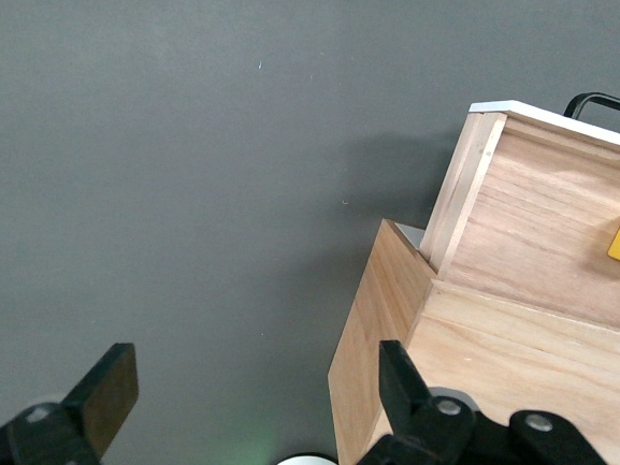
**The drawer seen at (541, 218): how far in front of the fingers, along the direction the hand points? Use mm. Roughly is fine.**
278 millimeters

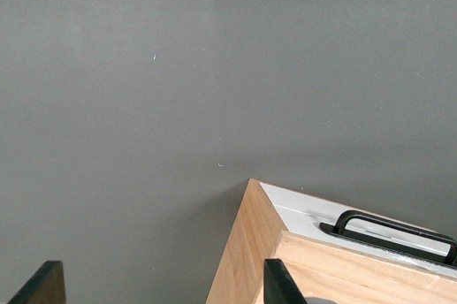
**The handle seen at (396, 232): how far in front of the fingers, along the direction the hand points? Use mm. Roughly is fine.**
289 millimeters

